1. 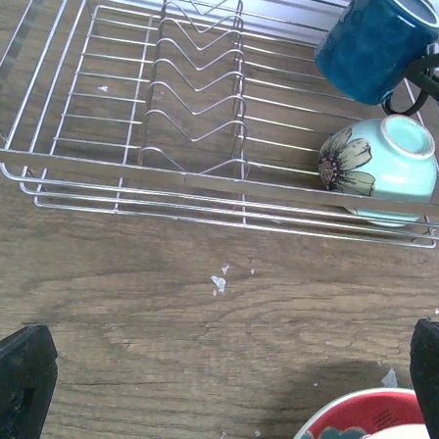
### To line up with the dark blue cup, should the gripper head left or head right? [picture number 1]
Right

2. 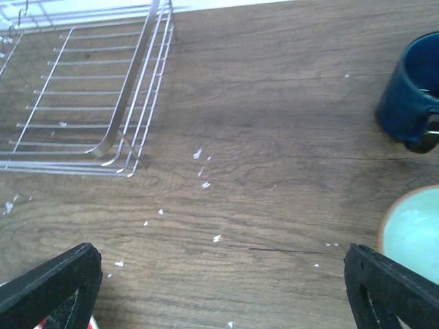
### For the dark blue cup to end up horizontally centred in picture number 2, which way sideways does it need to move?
Left

